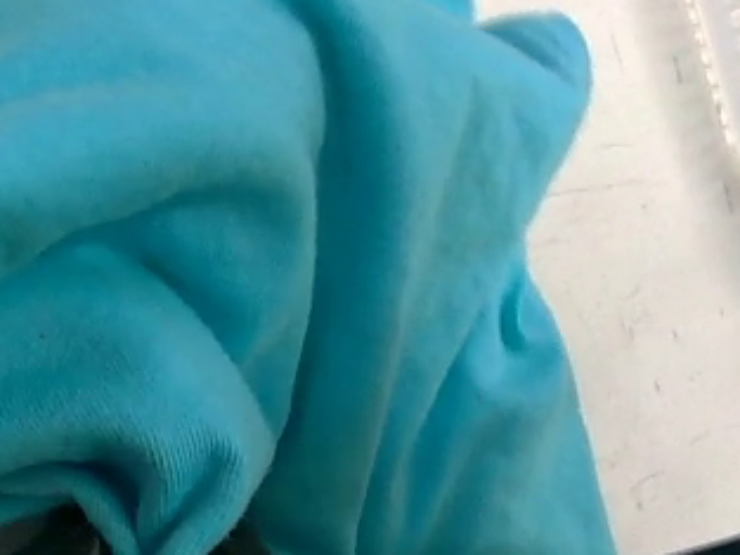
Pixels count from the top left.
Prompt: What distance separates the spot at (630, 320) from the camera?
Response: roughly 329 millimetres

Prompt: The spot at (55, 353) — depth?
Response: roughly 100 millimetres

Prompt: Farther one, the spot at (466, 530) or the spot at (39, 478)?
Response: the spot at (466, 530)

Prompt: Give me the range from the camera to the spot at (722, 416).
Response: roughly 375 millimetres

